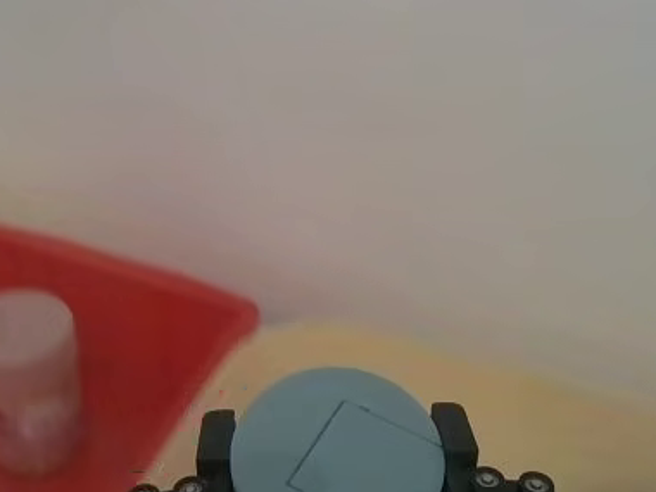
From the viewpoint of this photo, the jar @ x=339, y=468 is 148 mm away.
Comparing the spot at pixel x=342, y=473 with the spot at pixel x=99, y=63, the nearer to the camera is the spot at pixel x=342, y=473.
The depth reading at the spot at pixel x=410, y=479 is 148 mm.
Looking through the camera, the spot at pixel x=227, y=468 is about 151 mm away.
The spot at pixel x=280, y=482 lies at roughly 146 mm from the camera.
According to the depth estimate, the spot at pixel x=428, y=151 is 392 mm from the camera.
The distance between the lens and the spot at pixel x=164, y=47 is 406 mm.
